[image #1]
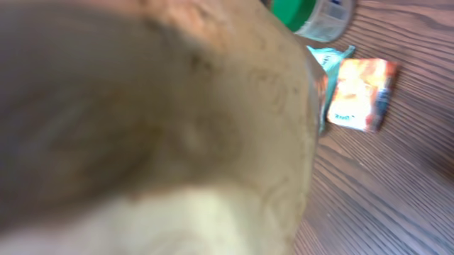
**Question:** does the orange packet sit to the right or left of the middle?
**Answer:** right

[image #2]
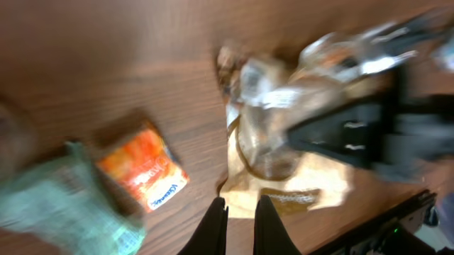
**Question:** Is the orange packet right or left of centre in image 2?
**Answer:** left

